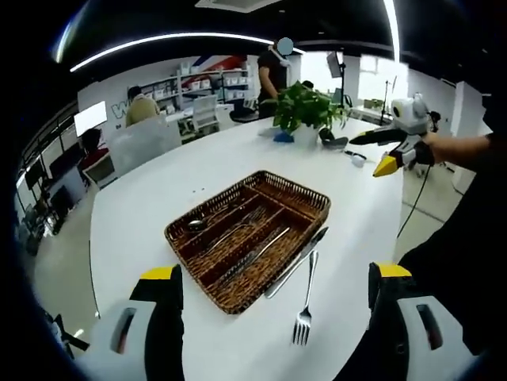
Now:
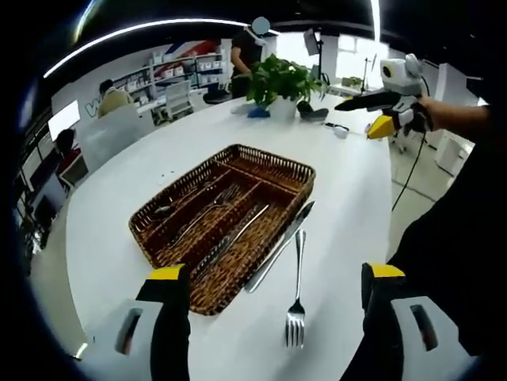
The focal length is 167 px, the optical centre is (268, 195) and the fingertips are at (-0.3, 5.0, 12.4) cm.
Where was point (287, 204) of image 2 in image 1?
[304, 228]
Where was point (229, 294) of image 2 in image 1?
[251, 298]
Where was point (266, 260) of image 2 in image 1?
[284, 273]
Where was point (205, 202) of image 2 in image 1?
[234, 220]
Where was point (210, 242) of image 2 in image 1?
[238, 255]
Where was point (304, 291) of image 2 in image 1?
[313, 301]
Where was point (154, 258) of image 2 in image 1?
[188, 264]
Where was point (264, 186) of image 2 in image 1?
[286, 212]
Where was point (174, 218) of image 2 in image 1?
[208, 232]
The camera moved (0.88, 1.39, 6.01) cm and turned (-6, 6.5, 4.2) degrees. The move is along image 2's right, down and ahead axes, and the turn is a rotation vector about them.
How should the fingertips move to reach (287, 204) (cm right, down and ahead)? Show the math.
Same point in image 1: (304, 228)
Lens distortion: small
With the camera's turn undone = (304, 228) rotated by (6, -6.5, -4.2) degrees = (286, 208)
Disparity in y = 208 - 204 = 4 px, too small to triangulate
Depth by eye ≈ 32.9 cm
Right of the camera = (x - centre x) · depth / focal length = (287 - 268) · 32.9 / 167 = 3.7 cm
Down from the camera = (y - centre y) · depth / focal length = (204 - 195) · 32.9 / 167 = 1.8 cm
Offset = (right, down, depth) - fingertips = (3.7, 1.8, 32.9) - (-0.3, 5.0, 12.4) = (4.0, -3.2, 20.5) cm
Between the fingers? no
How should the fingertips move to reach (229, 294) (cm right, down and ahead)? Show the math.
Same point in image 1: (251, 298)
Lens distortion: too large to triangulate
Depth by eye ≈ 20.0 cm
Right of the camera ≈ -5.5 cm
Down from the camera ≈ 14.0 cm
Offset = (right, down, depth) - fingertips = (-5.5, 14.0, 20.0) - (-0.3, 5.0, 12.4) = (-5.2, 9.0, 7.6) cm
Between the fingers? no
